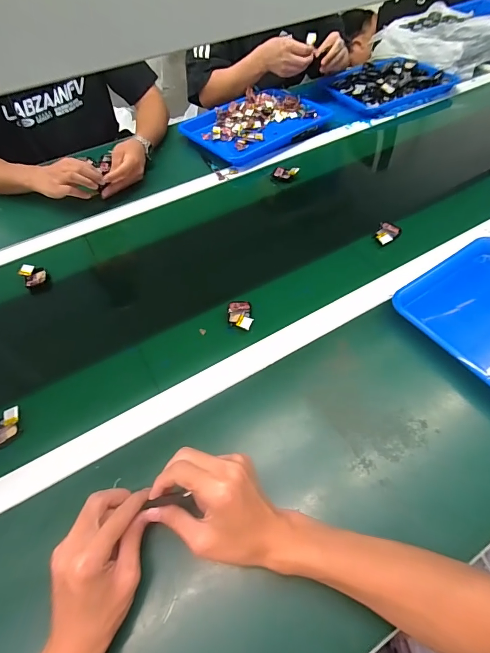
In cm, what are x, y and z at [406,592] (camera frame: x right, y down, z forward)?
(14.0, 23.0, 30.2)

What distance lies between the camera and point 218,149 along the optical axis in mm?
818

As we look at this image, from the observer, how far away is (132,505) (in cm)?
34.2

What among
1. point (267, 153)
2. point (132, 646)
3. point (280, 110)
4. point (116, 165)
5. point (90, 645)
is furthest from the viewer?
point (280, 110)

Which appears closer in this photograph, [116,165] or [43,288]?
[43,288]

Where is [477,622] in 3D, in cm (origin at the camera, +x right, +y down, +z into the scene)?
(19.4, 24.7, 29.1)

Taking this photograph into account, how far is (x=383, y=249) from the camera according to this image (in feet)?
2.021

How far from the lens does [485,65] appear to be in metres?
1.010

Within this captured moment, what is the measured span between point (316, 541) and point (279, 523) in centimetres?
3.6

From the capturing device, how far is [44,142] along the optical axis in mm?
855

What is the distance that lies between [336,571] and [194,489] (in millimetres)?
148

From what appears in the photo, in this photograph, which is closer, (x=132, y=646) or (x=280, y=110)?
(x=132, y=646)

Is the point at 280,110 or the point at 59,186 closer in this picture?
the point at 59,186

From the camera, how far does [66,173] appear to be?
2.113 feet

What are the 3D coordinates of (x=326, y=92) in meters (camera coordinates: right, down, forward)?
(0.225, -0.645, 0.956)

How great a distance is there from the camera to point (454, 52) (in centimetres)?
97.2

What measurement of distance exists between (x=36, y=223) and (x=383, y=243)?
0.713 meters

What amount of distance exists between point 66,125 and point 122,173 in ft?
1.007

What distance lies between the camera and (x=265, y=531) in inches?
12.84

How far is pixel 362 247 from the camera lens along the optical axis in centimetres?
62.6

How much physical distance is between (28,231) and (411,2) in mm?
1654

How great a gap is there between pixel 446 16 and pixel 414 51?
0.234 metres

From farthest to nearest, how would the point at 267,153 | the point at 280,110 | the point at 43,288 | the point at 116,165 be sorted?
the point at 280,110
the point at 267,153
the point at 116,165
the point at 43,288
